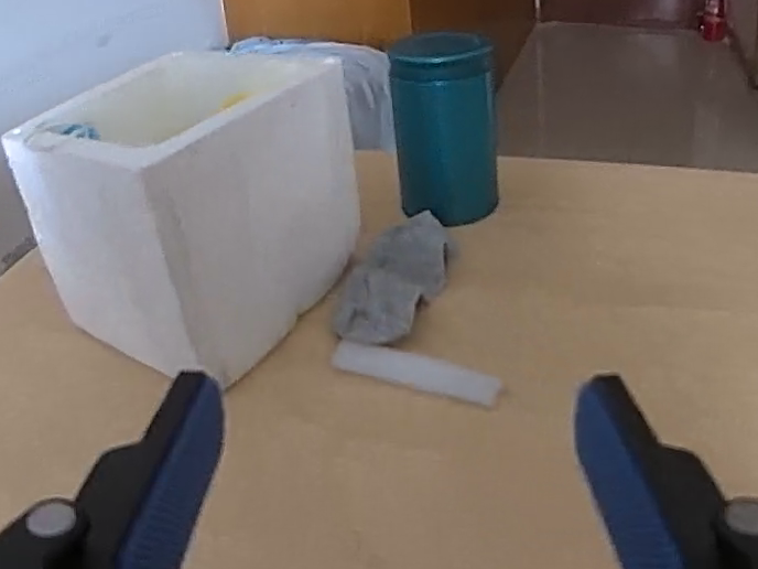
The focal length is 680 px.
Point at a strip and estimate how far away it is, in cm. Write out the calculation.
Location: (412, 371)
Endpoints: (334, 350), (500, 394)
Apparent size = √((500 − 334)² + (394 − 350)²) = 172 px
True size ≈ 10.7 cm
Distance = focal length × true size ÷ apparent size = 680 × 10.7 ÷ 172 = 42.3 cm
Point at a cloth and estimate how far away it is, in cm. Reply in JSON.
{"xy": [398, 285], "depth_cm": 45.4}
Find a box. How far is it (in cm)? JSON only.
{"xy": [188, 207], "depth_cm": 35.2}
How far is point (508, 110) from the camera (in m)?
2.828
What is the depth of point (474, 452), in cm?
34.8
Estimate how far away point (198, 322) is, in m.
0.380
